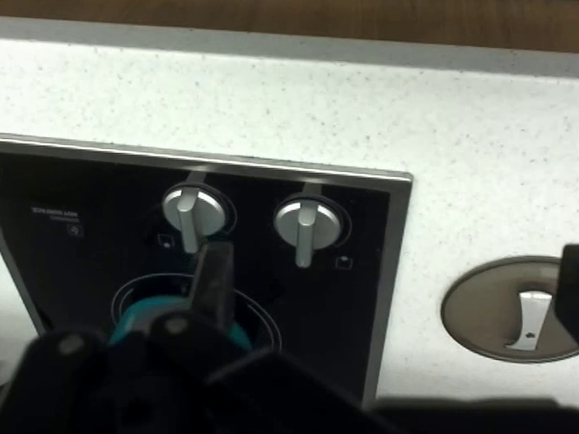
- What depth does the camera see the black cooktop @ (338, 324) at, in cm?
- 46.6 cm.
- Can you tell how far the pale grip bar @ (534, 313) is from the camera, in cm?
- 40.1 cm.
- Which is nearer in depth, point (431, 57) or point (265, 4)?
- Point (431, 57).
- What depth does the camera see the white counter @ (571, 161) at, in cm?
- 32.6 cm.
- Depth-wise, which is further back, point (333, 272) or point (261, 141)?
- Point (333, 272).
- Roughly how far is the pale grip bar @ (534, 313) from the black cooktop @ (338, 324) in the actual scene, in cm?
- 13.9 cm.
